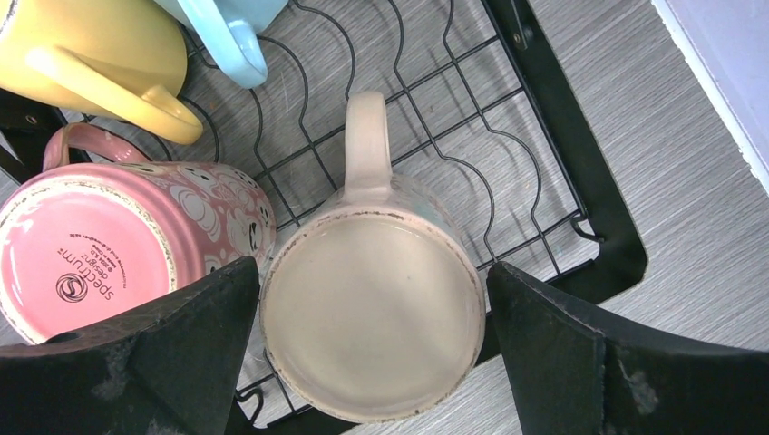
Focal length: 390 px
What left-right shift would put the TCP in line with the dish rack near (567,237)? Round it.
14 cm right.
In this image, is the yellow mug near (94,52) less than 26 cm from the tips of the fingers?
Yes.
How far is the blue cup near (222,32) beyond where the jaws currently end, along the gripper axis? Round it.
11 cm.
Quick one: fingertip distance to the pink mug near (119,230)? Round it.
10 cm.
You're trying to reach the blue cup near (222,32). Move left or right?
Left.
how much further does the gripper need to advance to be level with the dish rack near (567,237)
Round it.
9 cm.
